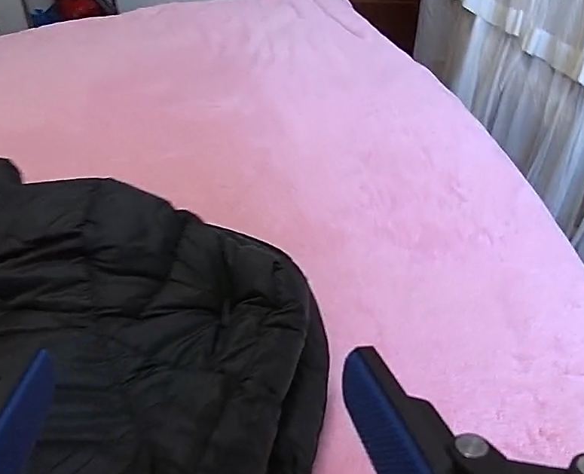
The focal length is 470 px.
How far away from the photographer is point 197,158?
554mm

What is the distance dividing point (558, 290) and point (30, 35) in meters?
1.41

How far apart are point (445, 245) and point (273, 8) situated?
89.4 cm

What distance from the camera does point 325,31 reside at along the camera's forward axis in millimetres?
919

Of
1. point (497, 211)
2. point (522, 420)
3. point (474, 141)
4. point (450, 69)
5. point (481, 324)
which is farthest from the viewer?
point (450, 69)

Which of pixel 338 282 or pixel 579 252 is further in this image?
pixel 579 252

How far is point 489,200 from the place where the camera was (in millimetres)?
486

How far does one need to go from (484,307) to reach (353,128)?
12.13 inches

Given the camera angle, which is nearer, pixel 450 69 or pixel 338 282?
pixel 338 282

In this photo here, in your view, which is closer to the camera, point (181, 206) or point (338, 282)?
point (338, 282)

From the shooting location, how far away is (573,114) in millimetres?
918

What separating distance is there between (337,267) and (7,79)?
2.928 ft

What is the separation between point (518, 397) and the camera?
31.8 cm

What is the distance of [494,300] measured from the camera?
0.39m

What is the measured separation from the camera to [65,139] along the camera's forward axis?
0.61 metres

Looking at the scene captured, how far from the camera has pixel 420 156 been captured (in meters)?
0.55

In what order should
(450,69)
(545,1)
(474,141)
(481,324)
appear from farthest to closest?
(450,69), (545,1), (474,141), (481,324)

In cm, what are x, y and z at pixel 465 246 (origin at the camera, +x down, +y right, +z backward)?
(1.0, 17.2, -43.5)

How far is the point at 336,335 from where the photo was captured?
0.36 metres

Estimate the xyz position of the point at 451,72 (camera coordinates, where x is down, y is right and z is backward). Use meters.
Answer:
(-0.537, 0.557, -1.430)

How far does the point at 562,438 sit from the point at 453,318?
5.61 inches

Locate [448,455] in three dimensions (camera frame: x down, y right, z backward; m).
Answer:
(0.047, 0.036, -0.089)

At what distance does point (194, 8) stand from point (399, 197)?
0.96 m
